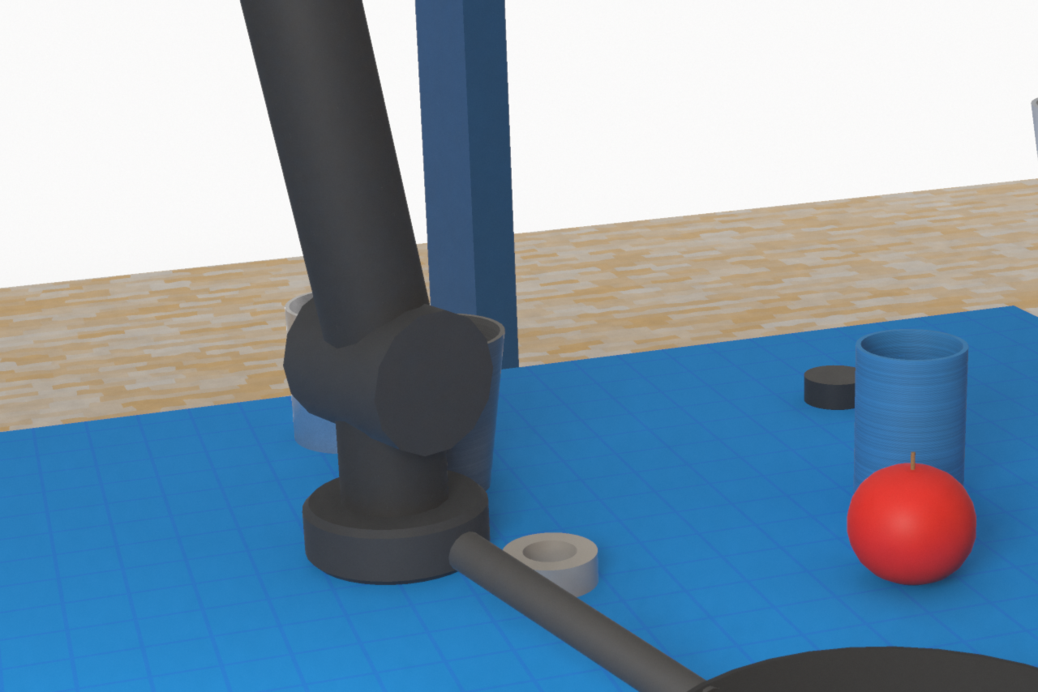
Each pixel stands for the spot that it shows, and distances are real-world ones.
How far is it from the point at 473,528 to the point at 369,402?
0.110 meters

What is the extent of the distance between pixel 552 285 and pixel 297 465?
157.62 inches

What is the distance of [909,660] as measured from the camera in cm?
92.2

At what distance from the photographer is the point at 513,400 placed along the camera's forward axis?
1445mm

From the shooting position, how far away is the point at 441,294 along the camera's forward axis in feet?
13.097

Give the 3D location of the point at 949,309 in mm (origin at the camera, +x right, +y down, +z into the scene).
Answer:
(1109, -93, 4947)

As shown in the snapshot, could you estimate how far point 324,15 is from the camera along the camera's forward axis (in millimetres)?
1027

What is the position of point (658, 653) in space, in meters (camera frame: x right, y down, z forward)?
(0.067, 0.147, 0.918)

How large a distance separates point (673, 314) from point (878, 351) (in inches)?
148.98

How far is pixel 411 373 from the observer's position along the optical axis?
1097mm

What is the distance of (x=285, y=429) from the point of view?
140.2cm

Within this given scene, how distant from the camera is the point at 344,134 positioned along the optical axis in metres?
1.053

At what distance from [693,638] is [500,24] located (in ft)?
8.698

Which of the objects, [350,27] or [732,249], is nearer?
[350,27]

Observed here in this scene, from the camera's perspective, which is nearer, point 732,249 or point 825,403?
point 825,403

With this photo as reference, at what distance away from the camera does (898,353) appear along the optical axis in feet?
4.007

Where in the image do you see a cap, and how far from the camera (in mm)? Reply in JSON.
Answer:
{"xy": [830, 387], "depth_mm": 1393}
